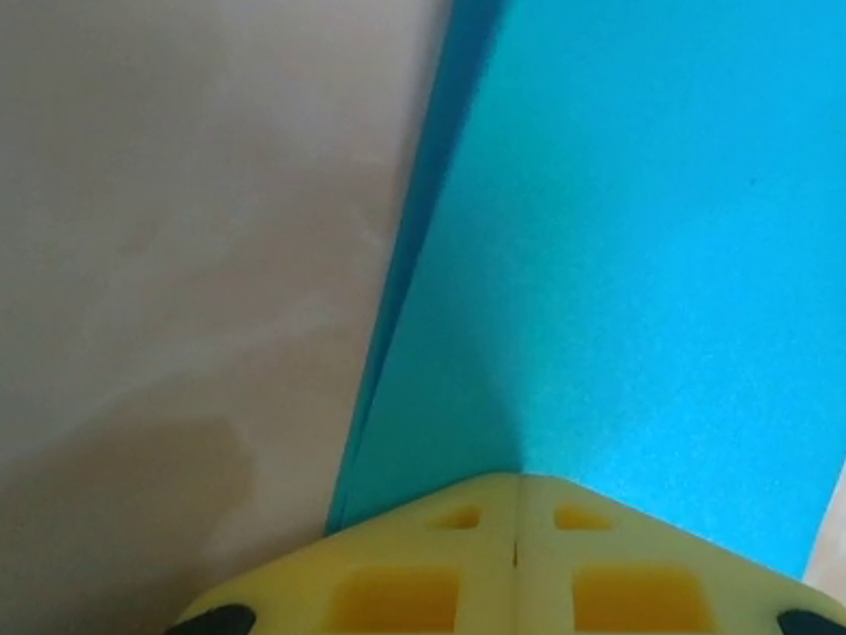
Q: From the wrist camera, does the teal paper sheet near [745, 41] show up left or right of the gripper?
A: right
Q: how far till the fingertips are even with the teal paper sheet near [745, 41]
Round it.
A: 2 centimetres
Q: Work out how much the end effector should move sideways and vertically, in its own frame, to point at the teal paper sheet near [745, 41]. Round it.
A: right: 2 centimetres, up: 5 centimetres
